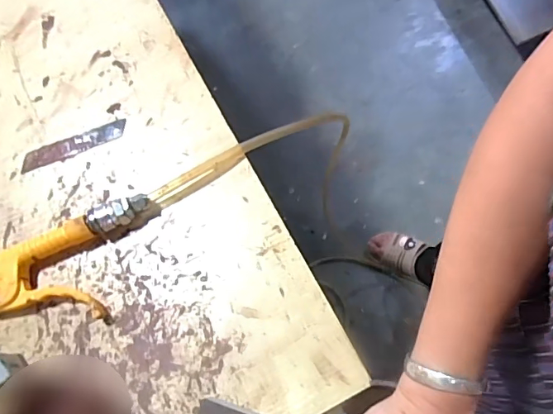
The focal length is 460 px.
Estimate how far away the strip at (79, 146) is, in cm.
42.5
